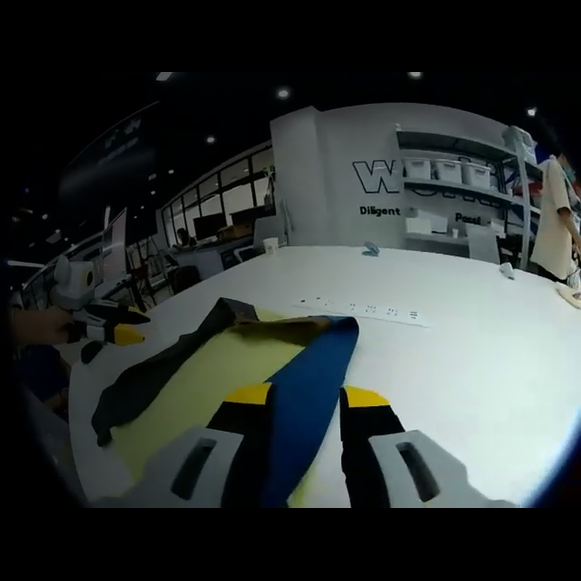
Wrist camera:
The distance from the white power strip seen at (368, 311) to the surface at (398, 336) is 3.6 inches.
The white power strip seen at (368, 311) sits 13.8 inches from the camera.
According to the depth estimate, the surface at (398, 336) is 10.7 inches from the camera.
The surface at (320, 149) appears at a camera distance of 75.3 inches.
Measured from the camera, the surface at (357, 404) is 3.3 inches away.
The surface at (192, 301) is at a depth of 20.1 inches.
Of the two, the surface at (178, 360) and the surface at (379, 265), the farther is the surface at (379, 265).
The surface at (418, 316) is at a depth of 12.1 inches.
